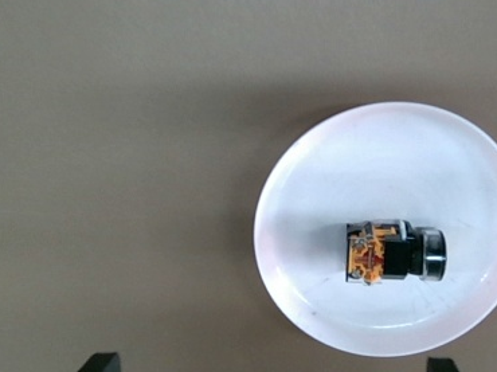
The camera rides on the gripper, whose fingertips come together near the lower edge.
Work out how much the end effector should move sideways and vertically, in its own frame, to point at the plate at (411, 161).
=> right by 7.9 cm, then up by 5.1 cm
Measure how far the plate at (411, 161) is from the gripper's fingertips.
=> 21.2 cm
